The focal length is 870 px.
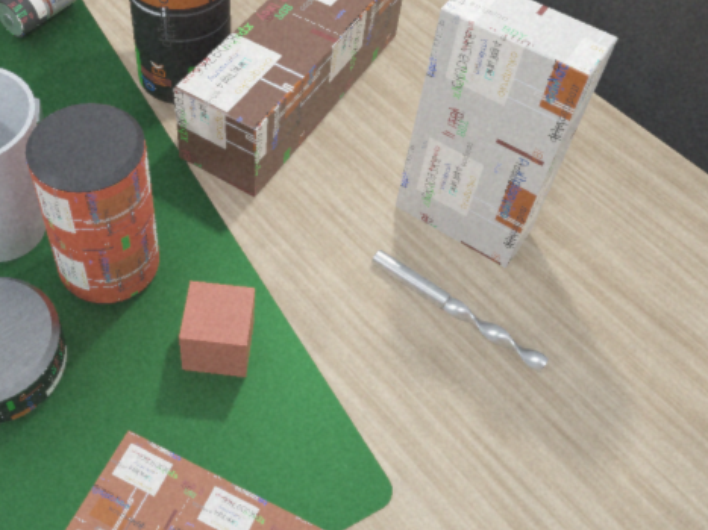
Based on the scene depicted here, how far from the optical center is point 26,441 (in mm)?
493

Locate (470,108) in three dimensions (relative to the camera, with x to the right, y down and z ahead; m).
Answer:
(0.068, -0.092, 0.514)

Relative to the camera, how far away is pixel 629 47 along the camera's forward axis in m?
0.725

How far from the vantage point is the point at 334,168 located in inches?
24.93

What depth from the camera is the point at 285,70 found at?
584 millimetres

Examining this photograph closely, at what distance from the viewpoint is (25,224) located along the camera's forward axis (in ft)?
1.764

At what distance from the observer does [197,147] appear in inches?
23.66

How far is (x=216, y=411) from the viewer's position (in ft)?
1.698

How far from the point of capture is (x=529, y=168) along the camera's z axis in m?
0.522

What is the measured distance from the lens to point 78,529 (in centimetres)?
45.5
